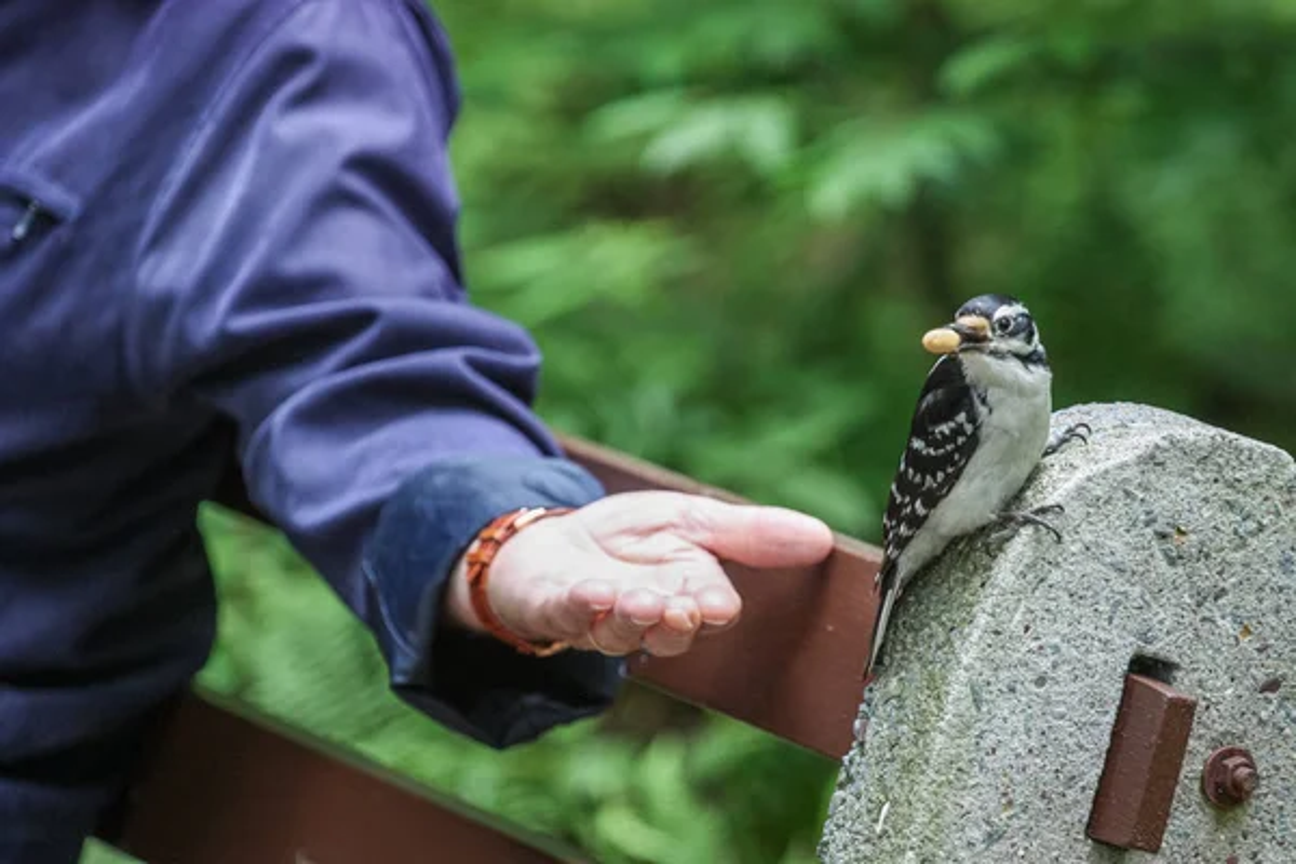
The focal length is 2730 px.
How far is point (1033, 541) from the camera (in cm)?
118.0
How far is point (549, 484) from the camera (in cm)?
128.6
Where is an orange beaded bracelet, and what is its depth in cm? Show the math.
Pixel: (482, 575)
Opposite edges: (502, 517), (508, 644)
Apparent span = √((508 - 502)² + (644 - 517)²) = 127 px
Real span ≈ 5.9 cm
Depth = focal length · real span / apparent span = 2730 · 5.9 / 127 = 126.8 cm
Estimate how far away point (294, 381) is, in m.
1.364
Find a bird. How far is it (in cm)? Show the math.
Pixel: (968, 441)
Opposite edges: (869, 666), (1024, 307)
Apparent span = √((1024 - 869)² + (666 - 307)²) = 391 px
Real span ≈ 17.2 cm
Depth = focal length · real span / apparent span = 2730 · 17.2 / 391 = 120.1 cm
